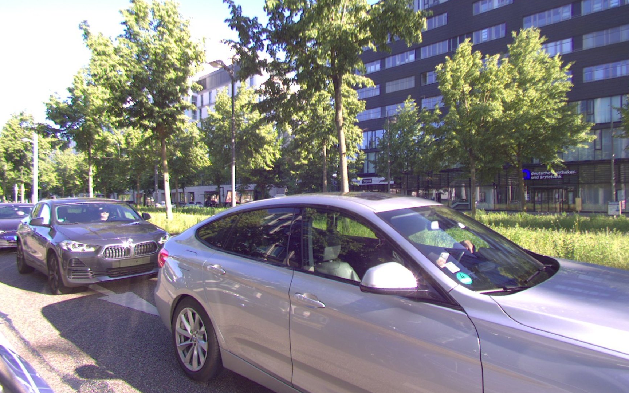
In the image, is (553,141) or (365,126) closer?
(553,141)

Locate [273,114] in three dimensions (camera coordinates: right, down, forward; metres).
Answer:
(-1.33, -2.58, 11.74)

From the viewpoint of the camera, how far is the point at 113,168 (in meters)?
49.6

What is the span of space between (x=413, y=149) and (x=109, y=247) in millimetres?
28896

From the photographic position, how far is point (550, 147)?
2537 centimetres

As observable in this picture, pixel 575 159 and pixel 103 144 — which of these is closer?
pixel 103 144

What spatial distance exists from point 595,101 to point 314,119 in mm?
28525

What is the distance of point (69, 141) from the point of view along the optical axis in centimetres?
2285

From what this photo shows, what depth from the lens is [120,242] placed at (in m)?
5.80

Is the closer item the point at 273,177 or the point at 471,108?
the point at 471,108

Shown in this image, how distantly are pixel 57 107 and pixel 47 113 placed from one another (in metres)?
1.74

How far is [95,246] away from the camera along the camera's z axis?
5547 millimetres

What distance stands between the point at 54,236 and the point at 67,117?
2075 centimetres

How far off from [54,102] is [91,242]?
836 inches

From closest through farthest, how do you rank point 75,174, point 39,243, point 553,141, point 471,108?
point 39,243, point 471,108, point 553,141, point 75,174

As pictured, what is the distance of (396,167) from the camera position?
3304 centimetres

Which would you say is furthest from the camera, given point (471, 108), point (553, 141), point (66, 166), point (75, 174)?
point (66, 166)

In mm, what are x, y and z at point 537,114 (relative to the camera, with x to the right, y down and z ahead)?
(15151, -5429, 24681)

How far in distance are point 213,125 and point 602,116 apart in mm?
36777

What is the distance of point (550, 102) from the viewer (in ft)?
83.8

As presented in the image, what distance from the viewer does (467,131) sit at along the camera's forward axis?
19.0 meters

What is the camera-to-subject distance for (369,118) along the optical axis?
51960 mm

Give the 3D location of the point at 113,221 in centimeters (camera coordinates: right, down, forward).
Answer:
(-432, 53, 779)
